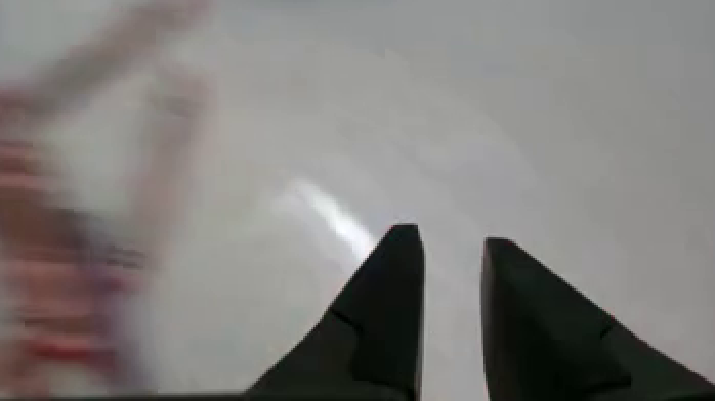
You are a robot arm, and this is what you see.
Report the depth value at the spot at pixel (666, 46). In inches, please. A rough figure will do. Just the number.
12

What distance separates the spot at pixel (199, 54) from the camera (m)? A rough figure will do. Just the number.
0.29

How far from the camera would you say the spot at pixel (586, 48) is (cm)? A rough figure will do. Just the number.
31

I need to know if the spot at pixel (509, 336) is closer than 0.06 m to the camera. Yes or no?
no

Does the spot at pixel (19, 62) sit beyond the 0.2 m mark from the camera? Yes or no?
yes

